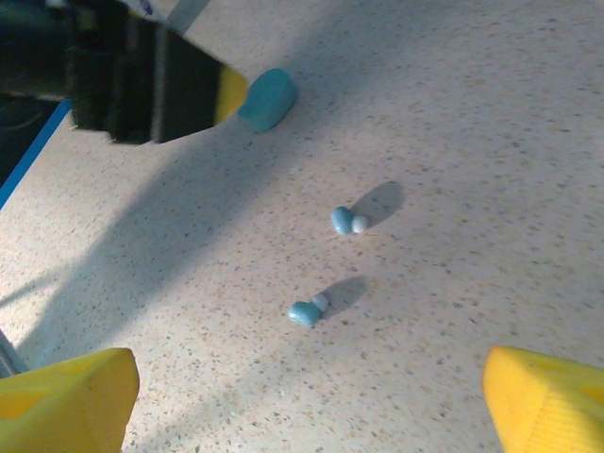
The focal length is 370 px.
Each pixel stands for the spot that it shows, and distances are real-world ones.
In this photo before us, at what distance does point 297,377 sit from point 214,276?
11.3 cm

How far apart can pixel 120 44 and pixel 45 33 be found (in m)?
0.04

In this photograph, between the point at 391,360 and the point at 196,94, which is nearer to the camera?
the point at 196,94

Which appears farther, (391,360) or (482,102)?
(482,102)

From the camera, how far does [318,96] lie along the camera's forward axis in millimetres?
338

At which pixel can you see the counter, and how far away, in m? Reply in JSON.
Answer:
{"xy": [492, 142], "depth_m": 0.248}

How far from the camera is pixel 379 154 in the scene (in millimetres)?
284

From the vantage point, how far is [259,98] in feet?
1.10

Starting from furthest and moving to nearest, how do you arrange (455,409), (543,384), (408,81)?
(408,81), (455,409), (543,384)

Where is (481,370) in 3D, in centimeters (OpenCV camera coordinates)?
(9.8, 7.7, 20.1)

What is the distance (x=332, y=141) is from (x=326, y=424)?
212 mm

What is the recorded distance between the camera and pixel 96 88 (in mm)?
187

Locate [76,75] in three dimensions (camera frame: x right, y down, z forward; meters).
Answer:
(-0.112, -0.077, 0.181)

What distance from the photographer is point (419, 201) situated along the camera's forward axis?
0.26 m

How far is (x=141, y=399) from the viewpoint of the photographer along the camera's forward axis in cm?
29.3

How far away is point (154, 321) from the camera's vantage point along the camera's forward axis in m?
0.32

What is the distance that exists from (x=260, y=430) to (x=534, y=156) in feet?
0.82

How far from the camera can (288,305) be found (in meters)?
0.27
